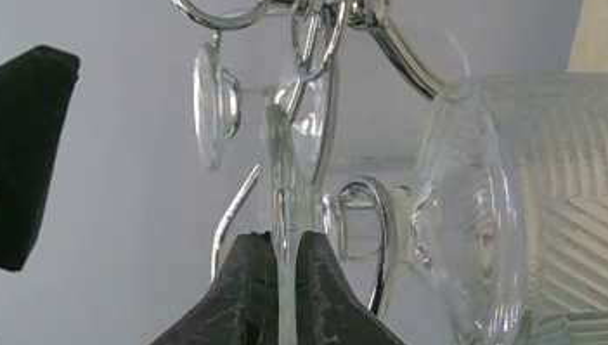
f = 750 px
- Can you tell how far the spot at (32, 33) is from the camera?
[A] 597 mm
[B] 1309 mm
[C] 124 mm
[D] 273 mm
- [A]
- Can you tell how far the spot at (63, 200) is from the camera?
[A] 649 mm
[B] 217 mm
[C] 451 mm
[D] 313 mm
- [A]
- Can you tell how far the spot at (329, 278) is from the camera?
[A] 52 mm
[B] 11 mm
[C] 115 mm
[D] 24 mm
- [C]
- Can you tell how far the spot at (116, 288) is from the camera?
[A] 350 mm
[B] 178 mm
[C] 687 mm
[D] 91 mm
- [C]
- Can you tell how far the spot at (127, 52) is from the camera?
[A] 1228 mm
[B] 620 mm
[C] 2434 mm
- [B]
